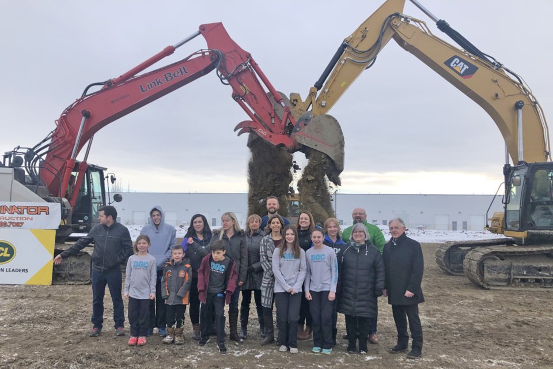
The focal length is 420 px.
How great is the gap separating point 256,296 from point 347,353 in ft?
4.36

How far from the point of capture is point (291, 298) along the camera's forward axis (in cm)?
489

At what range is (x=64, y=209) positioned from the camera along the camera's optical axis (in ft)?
30.7

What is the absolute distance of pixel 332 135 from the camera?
31.1ft

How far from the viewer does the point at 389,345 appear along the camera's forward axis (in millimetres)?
5285

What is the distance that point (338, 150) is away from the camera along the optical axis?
9492mm

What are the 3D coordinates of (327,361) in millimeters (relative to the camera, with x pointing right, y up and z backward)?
(557, -1934, -4621)

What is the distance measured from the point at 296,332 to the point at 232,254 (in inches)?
46.9

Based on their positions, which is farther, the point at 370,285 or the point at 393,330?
the point at 393,330

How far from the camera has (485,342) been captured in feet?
17.9

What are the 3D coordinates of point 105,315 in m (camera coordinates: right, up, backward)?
(-2.63, -2.01, -6.51)

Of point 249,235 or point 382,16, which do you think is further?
point 382,16

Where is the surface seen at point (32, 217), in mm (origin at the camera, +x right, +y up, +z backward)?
(-5035, -684, -8734)

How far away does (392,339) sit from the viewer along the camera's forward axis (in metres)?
5.53

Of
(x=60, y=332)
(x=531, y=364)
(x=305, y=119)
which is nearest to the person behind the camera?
(x=531, y=364)

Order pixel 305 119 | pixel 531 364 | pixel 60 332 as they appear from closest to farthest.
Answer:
pixel 531 364 < pixel 60 332 < pixel 305 119

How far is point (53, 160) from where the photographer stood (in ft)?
32.0

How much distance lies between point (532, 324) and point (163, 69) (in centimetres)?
891

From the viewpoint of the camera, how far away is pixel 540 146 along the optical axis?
9.81 m

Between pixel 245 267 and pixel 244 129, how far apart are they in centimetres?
544

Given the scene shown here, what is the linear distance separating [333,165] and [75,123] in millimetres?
6077

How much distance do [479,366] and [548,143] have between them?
7259 mm

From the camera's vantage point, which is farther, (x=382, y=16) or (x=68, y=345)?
(x=382, y=16)
